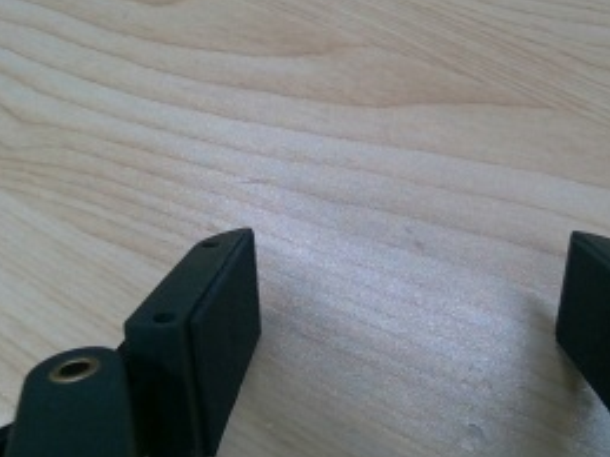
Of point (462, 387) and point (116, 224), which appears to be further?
point (116, 224)

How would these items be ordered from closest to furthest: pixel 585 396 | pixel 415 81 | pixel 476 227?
pixel 585 396 → pixel 476 227 → pixel 415 81

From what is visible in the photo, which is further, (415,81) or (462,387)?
(415,81)

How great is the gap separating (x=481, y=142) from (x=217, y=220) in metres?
0.068

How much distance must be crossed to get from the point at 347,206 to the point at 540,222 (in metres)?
0.045

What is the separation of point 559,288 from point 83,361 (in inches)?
3.60

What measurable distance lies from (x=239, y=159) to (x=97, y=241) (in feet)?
0.123

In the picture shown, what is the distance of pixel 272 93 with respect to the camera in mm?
141

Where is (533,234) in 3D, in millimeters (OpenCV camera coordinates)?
(53, 1, 112)

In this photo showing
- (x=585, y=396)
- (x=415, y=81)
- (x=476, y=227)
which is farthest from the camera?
(x=415, y=81)

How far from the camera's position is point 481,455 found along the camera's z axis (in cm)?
9.0

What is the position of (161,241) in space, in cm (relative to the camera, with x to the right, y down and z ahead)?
(-3.2, 0.3, 12.0)

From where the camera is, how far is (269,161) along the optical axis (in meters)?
0.129

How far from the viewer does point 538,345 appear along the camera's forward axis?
0.099 meters

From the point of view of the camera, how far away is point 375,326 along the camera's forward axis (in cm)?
10.5

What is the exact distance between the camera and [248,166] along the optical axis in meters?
0.129

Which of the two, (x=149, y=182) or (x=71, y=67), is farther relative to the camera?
(x=71, y=67)

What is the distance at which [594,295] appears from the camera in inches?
3.05

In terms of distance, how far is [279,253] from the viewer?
0.116 m

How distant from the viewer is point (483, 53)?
14.3cm

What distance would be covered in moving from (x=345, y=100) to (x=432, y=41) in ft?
0.112

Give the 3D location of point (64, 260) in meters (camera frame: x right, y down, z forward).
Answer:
(-0.053, 0.007, 0.120)

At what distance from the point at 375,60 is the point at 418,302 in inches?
2.90
